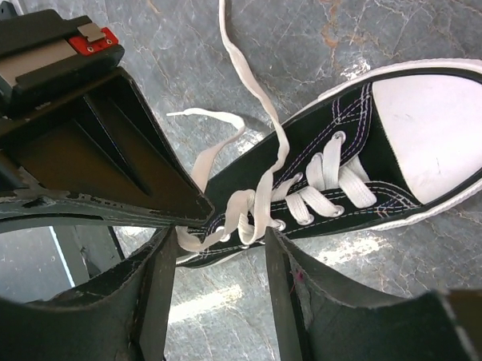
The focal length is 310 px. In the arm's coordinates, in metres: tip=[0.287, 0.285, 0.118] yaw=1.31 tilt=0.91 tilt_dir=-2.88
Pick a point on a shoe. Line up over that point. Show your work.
Shoe: pixel (383, 155)
Spot straight below the gripper: (251, 224)
Error right in the image ~ 0.062 m
Error up in the image ~ 0.037 m
Image right, in the arm's axes = (cos(yaw), sin(yaw)) = (cos(1.31), sin(1.31)) = (0.258, 0.966)
Image up, in the arm's axes = (-sin(yaw), cos(yaw)) = (-0.966, 0.258)
Move = error right * image right + error up * image up = 0.062 * (0.258, 0.966) + 0.037 * (-0.966, 0.258) = (-0.020, 0.069) m
Target = tip + move = (0.287, 0.285) + (-0.020, 0.069) = (0.267, 0.354) m
Distance to move = sqrt((-0.020)**2 + 0.069**2) = 0.072 m
Already lined up (within 0.02 m)? 0.072 >= 0.02, so no
